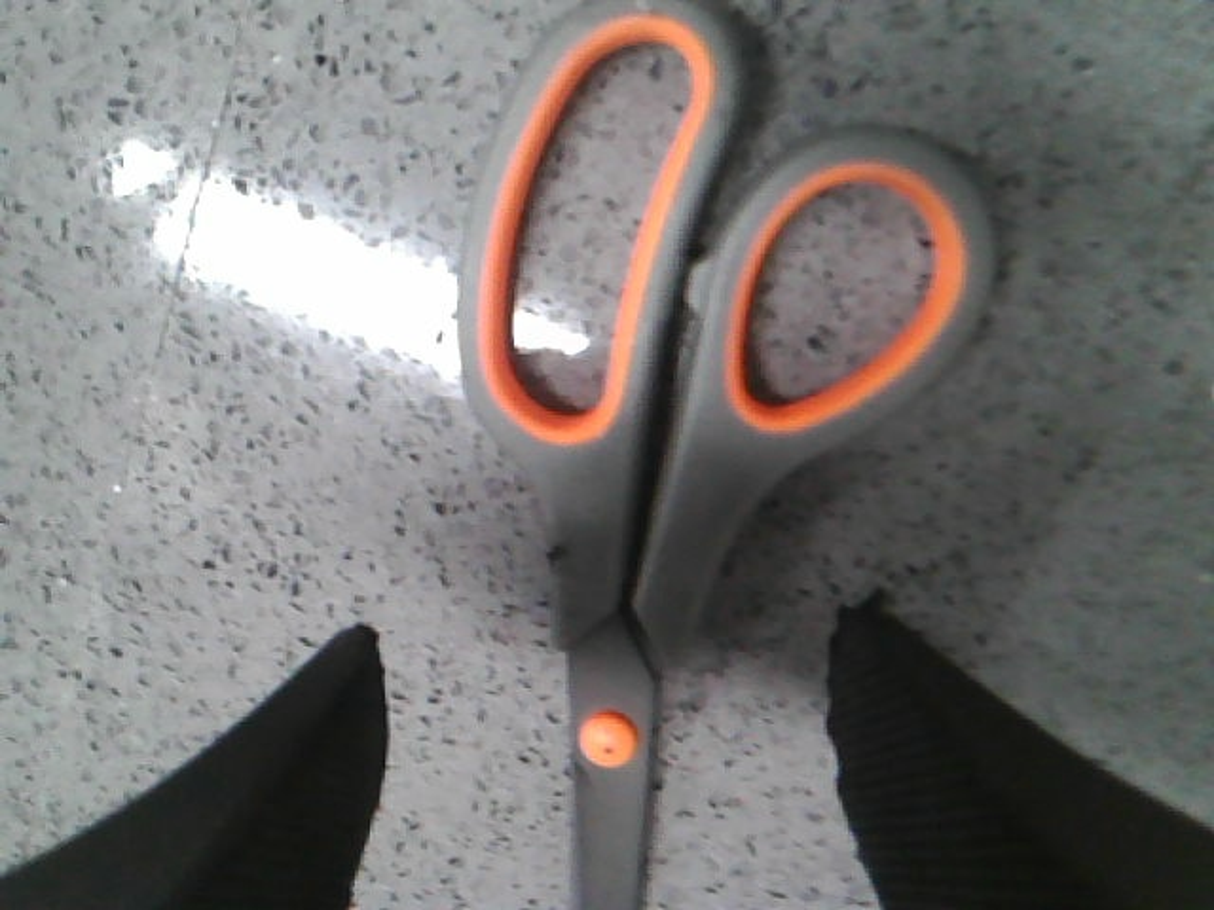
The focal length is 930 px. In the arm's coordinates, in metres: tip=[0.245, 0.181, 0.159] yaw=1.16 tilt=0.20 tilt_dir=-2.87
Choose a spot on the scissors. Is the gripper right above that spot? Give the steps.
Scissors: pixel (655, 408)
Going straight down, the gripper lands at: (647, 574)
Offset right in the picture ≈ 0.002 m
Offset up in the picture ≈ 0.029 m
Picture right, in the arm's axes = (cos(yaw), sin(yaw)) = (cos(1.16), sin(1.16)) = (0.399, 0.917)
Picture up, in the arm's axes = (-sin(yaw), cos(yaw)) = (-0.917, 0.399)
Move = offset right × picture right + offset up × picture up = 0.002 × (0.399, 0.917) + 0.029 × (-0.917, 0.399) = (-0.026, 0.013) m
New position = tip + move = (0.245, 0.181) + (-0.026, 0.013) = (0.219, 0.194) m
Distance to move = √((-0.026)² + 0.013²) = 0.029 m
Lined up (within 0.02 m)? 0.029 ≥ 0.02, so no
